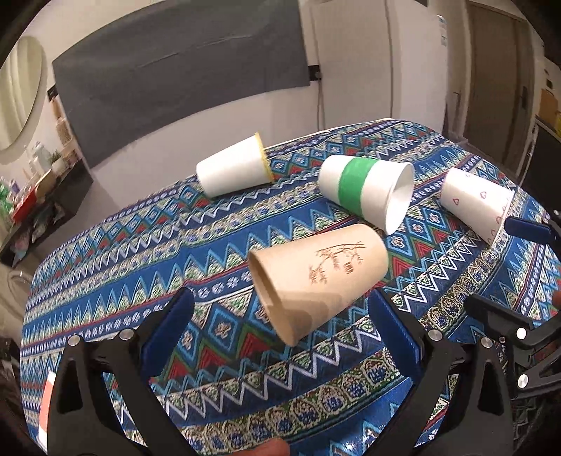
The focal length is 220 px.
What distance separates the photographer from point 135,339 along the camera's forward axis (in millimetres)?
60

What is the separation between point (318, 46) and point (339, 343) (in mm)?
1223

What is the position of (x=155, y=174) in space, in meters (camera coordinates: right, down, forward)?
(-0.591, -0.258, 0.880)

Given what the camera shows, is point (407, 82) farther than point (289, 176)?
Yes

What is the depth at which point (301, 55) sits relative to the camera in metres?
0.82

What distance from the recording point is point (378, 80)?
651mm

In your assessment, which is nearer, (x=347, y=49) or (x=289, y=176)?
(x=289, y=176)

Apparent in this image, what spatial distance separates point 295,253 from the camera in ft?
0.41

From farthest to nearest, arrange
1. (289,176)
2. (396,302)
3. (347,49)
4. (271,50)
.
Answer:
(271,50) → (347,49) → (289,176) → (396,302)

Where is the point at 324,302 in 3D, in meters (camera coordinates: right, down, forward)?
(0.026, 0.043, 0.118)

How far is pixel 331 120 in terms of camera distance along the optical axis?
1047 millimetres

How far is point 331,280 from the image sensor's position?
0.393 ft

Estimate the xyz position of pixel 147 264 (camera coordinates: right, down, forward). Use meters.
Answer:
(-0.157, 0.042, 0.220)

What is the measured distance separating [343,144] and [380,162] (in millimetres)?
190

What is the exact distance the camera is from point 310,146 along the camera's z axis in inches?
14.77

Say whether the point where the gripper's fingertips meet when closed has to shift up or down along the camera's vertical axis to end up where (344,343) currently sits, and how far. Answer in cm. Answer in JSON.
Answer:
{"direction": "down", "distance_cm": 5.0}

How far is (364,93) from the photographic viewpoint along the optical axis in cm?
75.5

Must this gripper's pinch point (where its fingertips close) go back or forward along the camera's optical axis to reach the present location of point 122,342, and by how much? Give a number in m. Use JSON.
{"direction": "back", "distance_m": 0.075}

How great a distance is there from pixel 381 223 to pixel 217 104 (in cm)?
91.4

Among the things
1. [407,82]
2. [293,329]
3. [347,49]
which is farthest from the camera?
[347,49]

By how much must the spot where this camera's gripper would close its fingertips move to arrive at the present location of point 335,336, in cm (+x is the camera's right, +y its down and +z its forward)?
(4.2, 4.6, 1.5)

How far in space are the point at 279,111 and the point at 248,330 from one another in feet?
3.46

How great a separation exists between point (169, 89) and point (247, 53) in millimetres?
372

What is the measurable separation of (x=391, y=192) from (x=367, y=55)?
847 mm

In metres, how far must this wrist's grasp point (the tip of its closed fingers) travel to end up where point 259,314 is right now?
0.05

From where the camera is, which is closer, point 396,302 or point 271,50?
point 396,302

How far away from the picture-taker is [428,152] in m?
0.32
